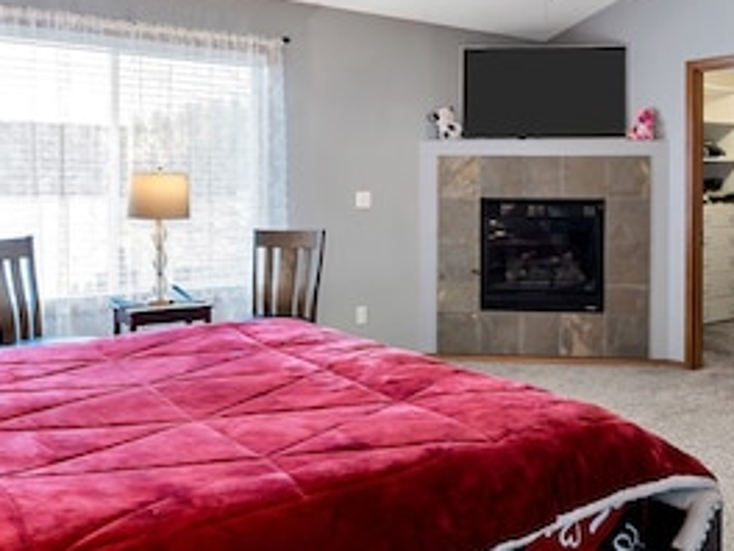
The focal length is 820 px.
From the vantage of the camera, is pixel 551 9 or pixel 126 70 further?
pixel 551 9

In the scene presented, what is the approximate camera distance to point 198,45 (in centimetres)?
485

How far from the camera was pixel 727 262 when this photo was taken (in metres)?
7.04

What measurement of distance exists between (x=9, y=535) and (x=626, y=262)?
4779 millimetres

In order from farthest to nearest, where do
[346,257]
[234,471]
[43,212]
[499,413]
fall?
[346,257] > [43,212] > [499,413] > [234,471]

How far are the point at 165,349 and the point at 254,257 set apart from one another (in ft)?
7.21

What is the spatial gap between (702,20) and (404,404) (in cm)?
406

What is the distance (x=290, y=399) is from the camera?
2.18 metres

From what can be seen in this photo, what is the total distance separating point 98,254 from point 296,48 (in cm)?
173

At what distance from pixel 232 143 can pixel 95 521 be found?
12.5 feet

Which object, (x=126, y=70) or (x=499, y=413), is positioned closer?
(x=499, y=413)

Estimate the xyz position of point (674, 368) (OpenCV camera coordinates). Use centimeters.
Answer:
(204, 60, 535)

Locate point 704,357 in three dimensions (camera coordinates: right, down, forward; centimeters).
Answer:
(238, 56, 564)

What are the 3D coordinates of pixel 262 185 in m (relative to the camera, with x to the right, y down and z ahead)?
(-0.63, -0.58, 5.16)

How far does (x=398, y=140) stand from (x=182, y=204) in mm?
1897

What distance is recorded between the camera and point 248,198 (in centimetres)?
515

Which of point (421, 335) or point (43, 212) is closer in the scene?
point (43, 212)

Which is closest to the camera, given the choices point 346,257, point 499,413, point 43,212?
point 499,413

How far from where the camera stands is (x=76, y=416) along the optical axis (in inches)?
82.3

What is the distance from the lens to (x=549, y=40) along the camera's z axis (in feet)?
20.3

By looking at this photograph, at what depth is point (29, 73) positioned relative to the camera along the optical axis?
4.39 meters

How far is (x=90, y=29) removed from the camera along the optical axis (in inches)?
178

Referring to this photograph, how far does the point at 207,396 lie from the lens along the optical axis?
7.31ft
